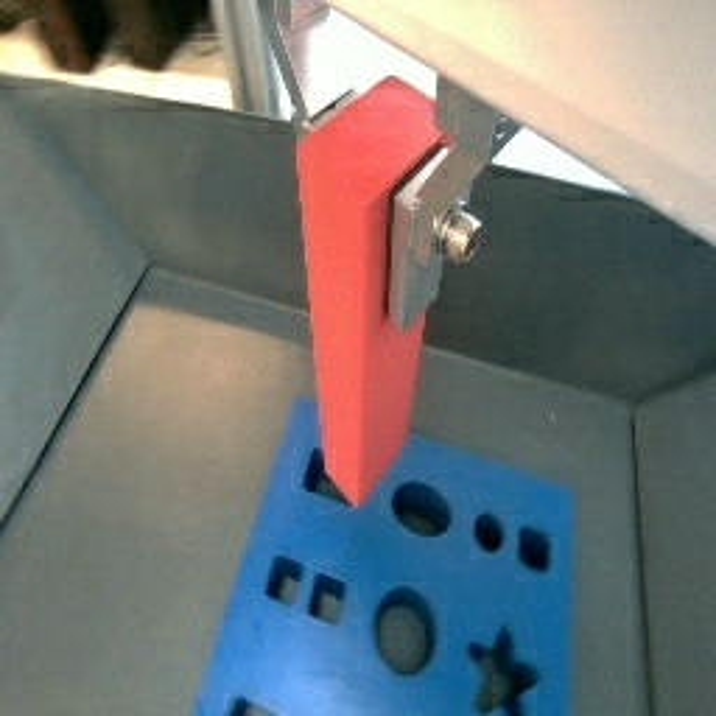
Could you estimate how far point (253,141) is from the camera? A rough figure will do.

39 cm

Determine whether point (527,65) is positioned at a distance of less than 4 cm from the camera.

no

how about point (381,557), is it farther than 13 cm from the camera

yes

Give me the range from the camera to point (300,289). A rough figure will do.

47 cm

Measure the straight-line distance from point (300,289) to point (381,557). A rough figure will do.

23 cm

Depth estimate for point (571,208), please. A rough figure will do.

34 cm

